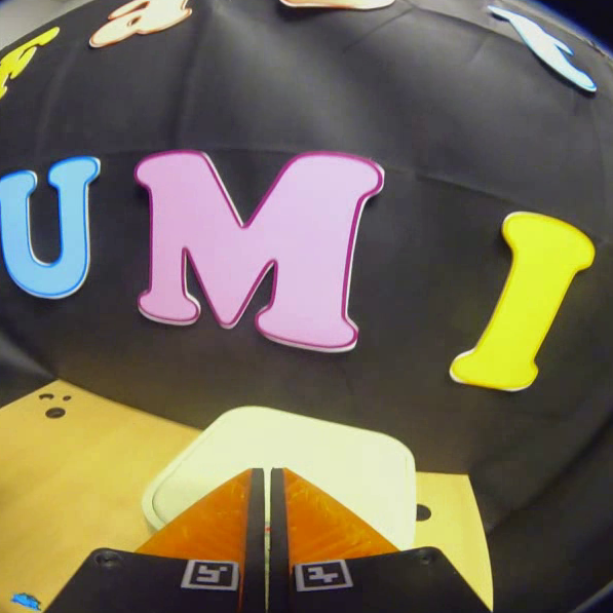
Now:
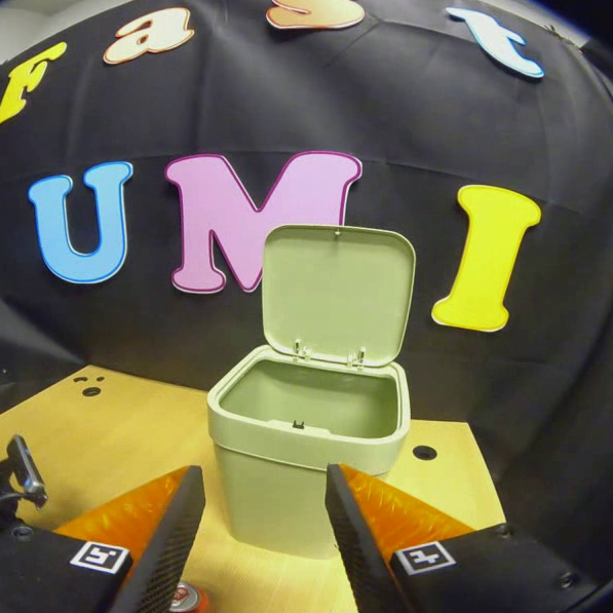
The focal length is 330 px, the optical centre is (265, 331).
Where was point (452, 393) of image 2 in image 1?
[457, 447]
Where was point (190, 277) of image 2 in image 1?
[158, 303]
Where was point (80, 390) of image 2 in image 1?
[44, 410]
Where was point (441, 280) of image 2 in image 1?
[467, 329]
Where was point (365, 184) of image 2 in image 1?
[386, 200]
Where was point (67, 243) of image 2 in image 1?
[28, 250]
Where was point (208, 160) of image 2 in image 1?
[187, 158]
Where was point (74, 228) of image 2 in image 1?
[36, 232]
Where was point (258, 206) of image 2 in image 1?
[244, 221]
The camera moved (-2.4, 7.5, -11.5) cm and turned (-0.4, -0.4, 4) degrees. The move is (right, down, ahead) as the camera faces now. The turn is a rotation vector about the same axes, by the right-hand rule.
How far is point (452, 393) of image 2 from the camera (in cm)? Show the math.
In image 1: (457, 447)
Lens distortion: too large to triangulate
Depth ~ 62.6 cm
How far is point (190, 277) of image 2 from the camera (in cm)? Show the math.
In image 1: (158, 303)
Lens distortion: too large to triangulate
Depth ~ 63.7 cm
